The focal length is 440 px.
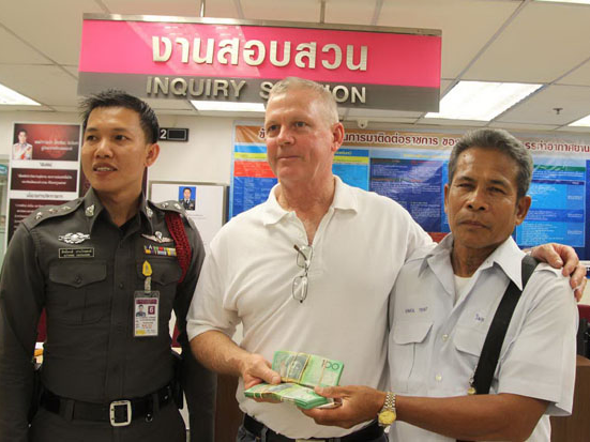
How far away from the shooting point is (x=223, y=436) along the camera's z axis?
2364 millimetres

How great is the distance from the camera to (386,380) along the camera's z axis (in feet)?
4.84

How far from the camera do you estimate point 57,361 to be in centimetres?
154

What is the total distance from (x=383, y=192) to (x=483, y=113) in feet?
4.80

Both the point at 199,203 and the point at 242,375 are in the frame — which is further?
the point at 199,203

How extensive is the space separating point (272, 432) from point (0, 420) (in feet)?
2.96

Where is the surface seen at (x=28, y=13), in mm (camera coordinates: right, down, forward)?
(-1925, -1500, 3217)

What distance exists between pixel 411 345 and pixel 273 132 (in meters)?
0.84

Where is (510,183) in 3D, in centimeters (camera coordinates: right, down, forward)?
(61, -11, 124)

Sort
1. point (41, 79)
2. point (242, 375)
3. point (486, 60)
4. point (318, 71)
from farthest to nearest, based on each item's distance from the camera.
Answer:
point (41, 79), point (486, 60), point (318, 71), point (242, 375)

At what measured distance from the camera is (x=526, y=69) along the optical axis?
12.4 ft

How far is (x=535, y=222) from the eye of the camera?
5585 millimetres

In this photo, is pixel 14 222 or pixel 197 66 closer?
pixel 197 66

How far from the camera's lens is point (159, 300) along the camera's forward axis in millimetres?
1633

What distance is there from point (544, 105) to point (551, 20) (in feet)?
6.08

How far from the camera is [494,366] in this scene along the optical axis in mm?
1174

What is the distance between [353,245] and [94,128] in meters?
1.01

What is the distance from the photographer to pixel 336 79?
2.53 metres

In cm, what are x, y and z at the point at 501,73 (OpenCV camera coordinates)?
(185, -132, 390)

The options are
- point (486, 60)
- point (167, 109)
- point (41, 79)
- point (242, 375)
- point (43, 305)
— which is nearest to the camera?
point (242, 375)

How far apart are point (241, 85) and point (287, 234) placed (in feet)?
4.43

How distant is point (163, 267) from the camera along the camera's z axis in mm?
1663

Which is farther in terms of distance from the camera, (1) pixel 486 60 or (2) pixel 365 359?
(1) pixel 486 60
